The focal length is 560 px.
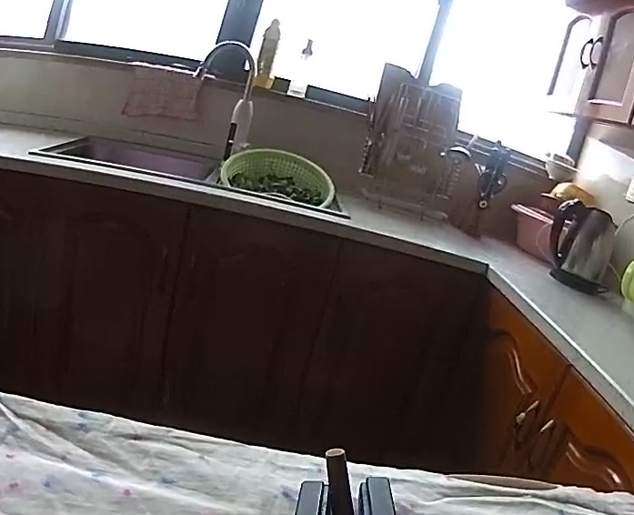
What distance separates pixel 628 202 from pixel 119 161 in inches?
62.56

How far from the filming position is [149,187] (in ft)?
4.055

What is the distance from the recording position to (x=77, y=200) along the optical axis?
4.029 ft

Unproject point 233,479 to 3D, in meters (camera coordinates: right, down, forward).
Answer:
(-0.069, 0.178, 0.426)

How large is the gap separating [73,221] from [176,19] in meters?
0.987

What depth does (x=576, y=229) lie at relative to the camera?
4.589 feet

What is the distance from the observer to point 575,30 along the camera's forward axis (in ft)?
5.456

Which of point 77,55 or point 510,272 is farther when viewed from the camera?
point 77,55

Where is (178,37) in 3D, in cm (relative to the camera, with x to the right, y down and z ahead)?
(-49.1, -80.2, 187.5)

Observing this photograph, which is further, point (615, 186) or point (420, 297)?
point (615, 186)

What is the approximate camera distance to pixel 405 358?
1.383 metres

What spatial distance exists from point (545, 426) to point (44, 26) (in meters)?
2.043

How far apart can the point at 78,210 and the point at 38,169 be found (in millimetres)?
143

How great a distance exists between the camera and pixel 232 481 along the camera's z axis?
0.423 m

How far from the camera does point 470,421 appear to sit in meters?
1.201

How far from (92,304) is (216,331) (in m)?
0.318

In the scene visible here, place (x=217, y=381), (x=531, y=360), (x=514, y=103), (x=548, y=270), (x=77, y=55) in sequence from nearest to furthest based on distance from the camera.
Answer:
(x=531, y=360) < (x=217, y=381) < (x=548, y=270) < (x=77, y=55) < (x=514, y=103)

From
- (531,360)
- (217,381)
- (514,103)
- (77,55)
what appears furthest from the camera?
(514,103)

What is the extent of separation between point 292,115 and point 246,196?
0.552m

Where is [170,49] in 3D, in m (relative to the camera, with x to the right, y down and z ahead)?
(-0.521, -0.760, 1.882)

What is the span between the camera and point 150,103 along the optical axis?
1.713 m

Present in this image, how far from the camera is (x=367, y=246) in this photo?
130.3 centimetres

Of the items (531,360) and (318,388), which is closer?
(531,360)
